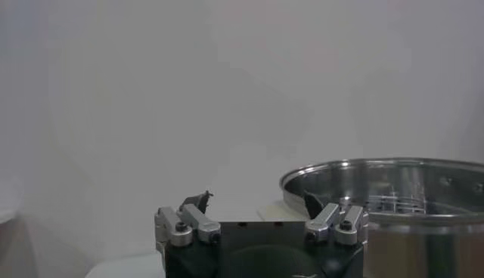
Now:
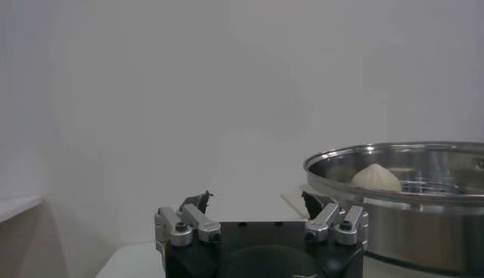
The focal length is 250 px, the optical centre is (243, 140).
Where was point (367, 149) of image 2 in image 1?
[342, 164]
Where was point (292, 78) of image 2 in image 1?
[274, 93]
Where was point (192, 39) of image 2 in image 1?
[176, 54]
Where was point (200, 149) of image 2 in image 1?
[182, 162]
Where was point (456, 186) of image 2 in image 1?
[425, 202]
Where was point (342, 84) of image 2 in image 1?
[322, 100]
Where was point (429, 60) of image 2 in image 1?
[404, 77]
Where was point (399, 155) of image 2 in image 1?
[373, 170]
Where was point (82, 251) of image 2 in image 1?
[58, 266]
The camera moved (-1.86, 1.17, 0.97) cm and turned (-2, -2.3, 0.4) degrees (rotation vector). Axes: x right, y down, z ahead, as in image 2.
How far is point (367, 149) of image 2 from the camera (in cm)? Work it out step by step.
Same point in image 1: (342, 164)
Lens distortion: small
With the camera's turn undone = (342, 164) rotated by (2, 2.3, -0.4) degrees = (354, 155)
Shift in x = 354 - 367 = -13 px
Pixels from centre = 354 - 243 = 111 px
Depth = (focal length · move right - pixels from centre · move ahead) / shift = (250 · (-1.86) - 111 · 0.97) / (-13) = (-465 - 107.67) / (-13) = -572.67 / (-13) = 44.1 cm
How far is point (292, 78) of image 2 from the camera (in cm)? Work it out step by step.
Same point in image 1: (274, 93)
Lens distortion: small
With the camera's turn undone = (274, 93) rotated by (2, 2.3, -0.4) degrees = (284, 83)
Shift in x = 284 - 292 = -8 px, too small to triangulate
Depth by eye ≈ 64.6 cm
